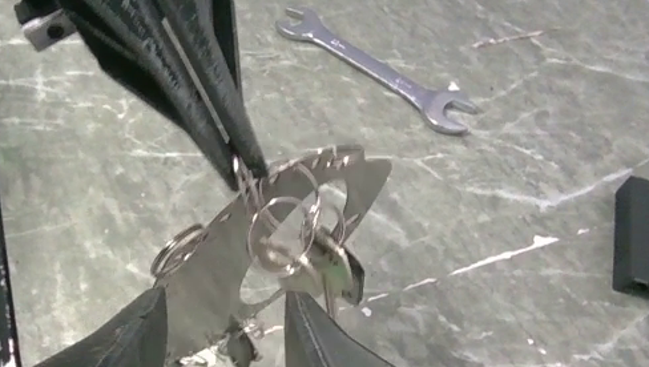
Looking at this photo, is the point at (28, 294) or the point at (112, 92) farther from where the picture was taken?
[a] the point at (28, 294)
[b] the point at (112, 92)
b
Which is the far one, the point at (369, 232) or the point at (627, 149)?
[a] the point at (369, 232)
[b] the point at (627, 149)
b
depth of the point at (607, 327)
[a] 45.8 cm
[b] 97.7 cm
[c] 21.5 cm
a
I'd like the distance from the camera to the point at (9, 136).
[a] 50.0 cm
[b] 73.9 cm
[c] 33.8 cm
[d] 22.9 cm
a
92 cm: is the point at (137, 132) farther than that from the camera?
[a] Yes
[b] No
b
